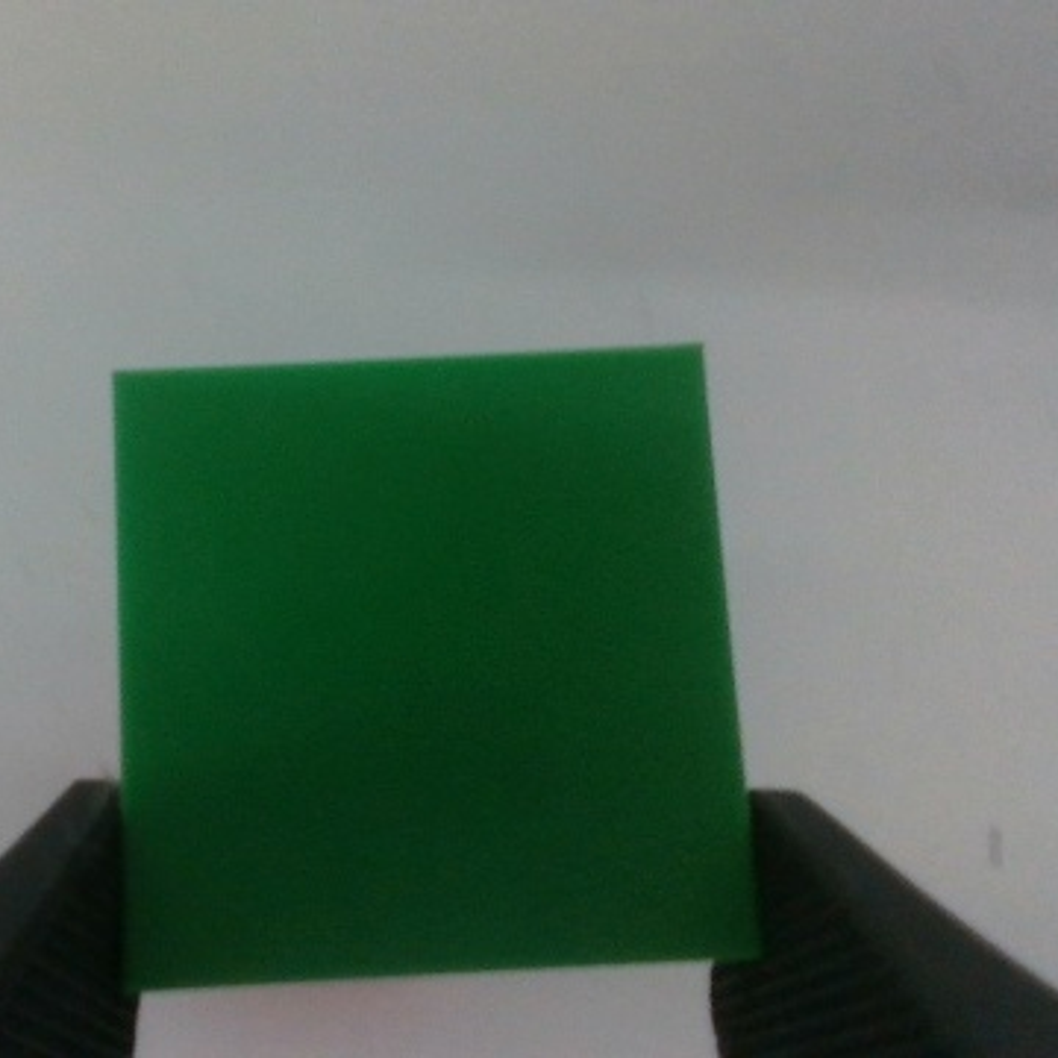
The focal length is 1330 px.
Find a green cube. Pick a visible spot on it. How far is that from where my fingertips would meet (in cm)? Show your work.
Where the fingertips would meet: pixel (427, 880), depth: about 11.9 cm
Green cube: pixel (433, 774), depth: about 10.8 cm
Ahead = object depth - fingertip depth = 10.8 - 11.9 = -1.1 cm
Right of the fingertips: about 0.0 cm
Down from the fingertips: about -1.1 cm
Straight-line distance = sqrt(ahead^2 + right^2 + down^2) = sqrt((-1.1)^2 + 0.0^2 + (-1.1)^2) = 1.6 cm
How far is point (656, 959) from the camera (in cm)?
10.5
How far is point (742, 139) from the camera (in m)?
0.330
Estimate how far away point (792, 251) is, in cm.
32.6
